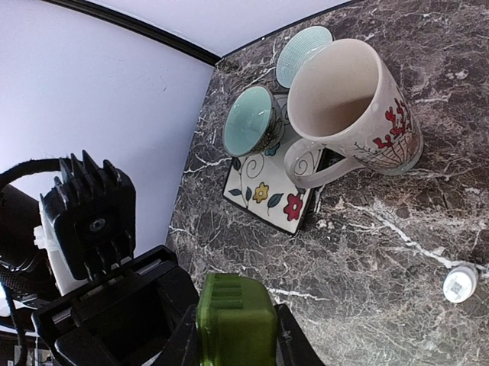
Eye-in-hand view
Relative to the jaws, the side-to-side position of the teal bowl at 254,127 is 2.6cm to the right.
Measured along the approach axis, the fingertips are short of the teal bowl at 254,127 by 36.8cm.
